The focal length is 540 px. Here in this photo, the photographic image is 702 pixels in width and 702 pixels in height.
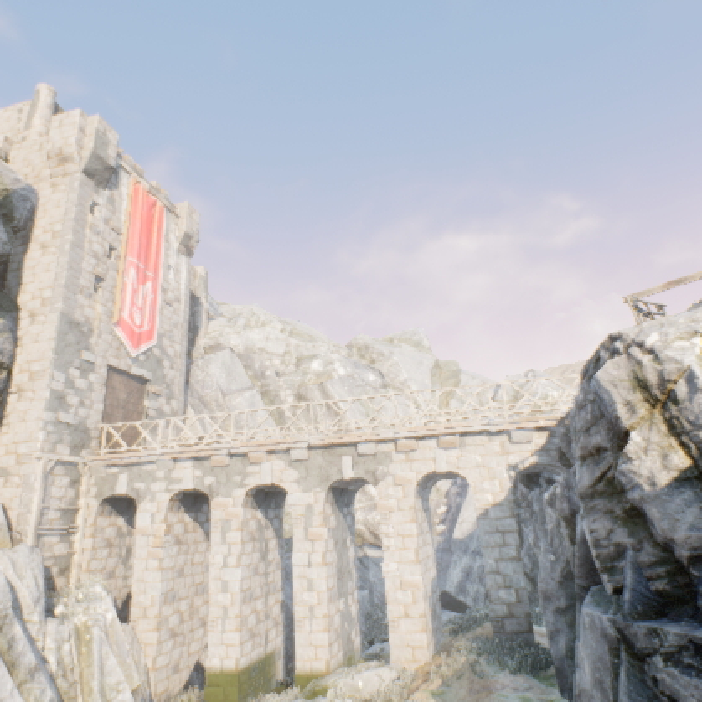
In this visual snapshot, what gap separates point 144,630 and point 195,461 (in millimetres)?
5667

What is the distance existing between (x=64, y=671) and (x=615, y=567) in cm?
1547

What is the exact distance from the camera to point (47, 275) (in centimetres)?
2093

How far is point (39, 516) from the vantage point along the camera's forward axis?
18226 mm

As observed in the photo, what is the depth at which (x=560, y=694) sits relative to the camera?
1283 centimetres

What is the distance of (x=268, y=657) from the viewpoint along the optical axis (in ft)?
64.8

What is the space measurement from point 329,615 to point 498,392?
86.8 ft

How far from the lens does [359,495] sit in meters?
32.8

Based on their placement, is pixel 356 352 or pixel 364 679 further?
pixel 356 352

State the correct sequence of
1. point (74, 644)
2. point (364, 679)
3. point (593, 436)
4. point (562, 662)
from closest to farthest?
point (593, 436)
point (562, 662)
point (364, 679)
point (74, 644)

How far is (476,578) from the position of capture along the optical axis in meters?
27.8

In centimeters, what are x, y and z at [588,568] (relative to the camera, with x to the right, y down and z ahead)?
(464, 423, 1106)

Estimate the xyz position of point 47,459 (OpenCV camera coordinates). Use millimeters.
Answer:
(-10689, 3777, 18776)

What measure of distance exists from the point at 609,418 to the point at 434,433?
27.1 feet

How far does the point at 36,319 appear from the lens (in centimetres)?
2045

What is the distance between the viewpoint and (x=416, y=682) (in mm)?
14992

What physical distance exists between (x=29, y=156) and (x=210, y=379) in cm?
1546

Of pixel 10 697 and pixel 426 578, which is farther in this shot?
pixel 426 578

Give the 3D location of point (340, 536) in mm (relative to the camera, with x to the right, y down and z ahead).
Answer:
(-411, 6574, 19711)

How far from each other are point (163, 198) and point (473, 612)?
80.8ft

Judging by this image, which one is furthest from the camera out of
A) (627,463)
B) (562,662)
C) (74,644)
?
(74,644)

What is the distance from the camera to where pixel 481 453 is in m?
17.4

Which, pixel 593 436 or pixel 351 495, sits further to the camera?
pixel 351 495
